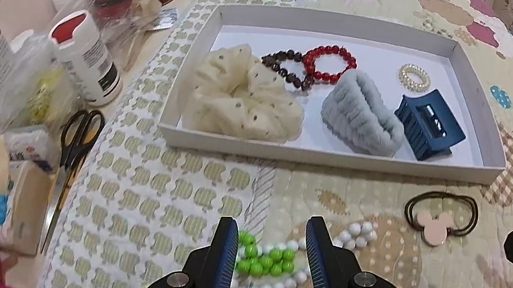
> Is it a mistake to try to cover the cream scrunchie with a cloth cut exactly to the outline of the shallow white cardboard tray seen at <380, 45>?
no
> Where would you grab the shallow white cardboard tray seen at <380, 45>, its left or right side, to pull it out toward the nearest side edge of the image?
right
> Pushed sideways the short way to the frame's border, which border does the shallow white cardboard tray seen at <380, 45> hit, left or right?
right
